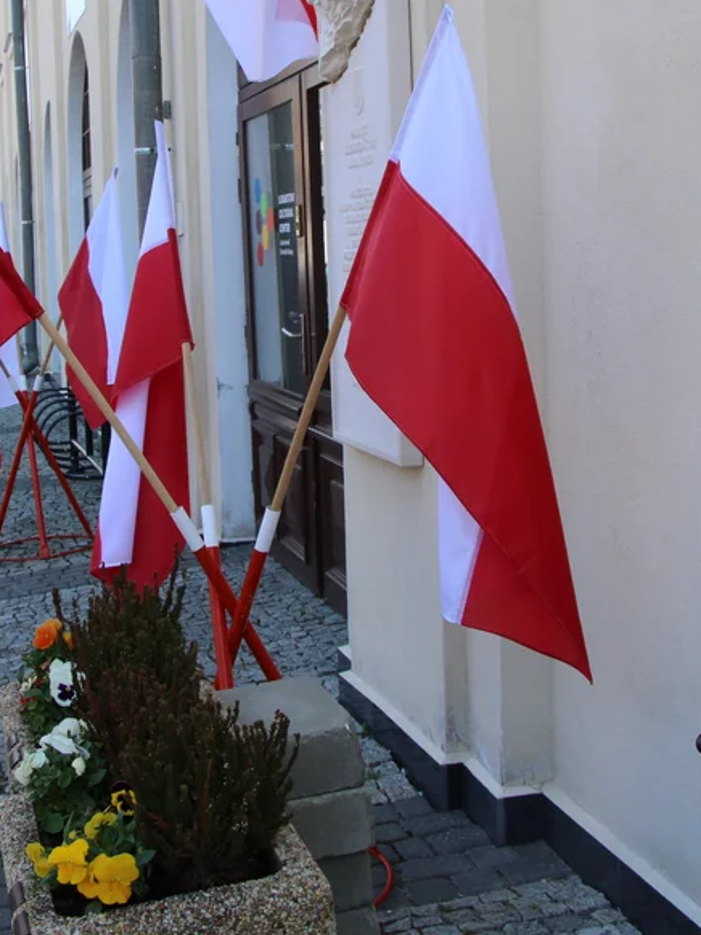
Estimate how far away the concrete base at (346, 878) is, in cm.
328.9
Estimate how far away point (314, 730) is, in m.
3.258
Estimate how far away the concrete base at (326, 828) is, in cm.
324.4
